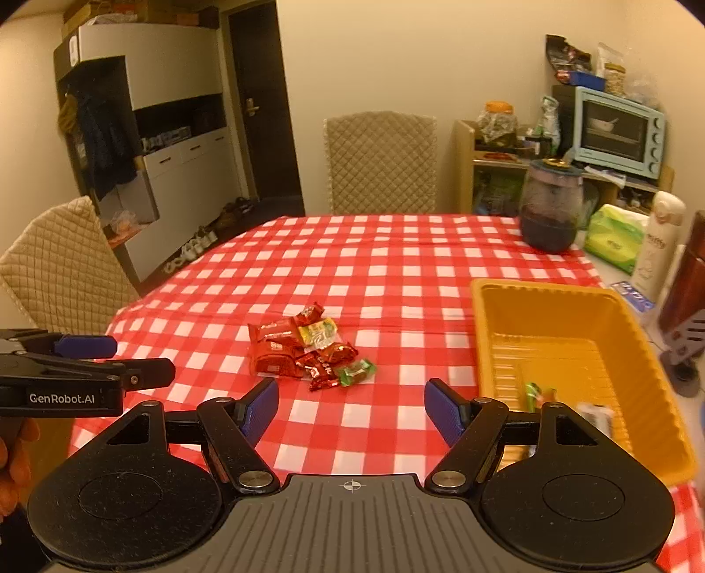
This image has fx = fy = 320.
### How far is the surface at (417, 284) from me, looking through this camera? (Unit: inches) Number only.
19.3

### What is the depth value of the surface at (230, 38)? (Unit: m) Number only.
2.276

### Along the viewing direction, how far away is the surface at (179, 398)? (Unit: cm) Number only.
34.9

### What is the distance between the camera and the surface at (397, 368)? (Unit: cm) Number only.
36.3

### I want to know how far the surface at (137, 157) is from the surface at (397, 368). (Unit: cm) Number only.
235.7

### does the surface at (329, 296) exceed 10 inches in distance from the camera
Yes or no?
yes

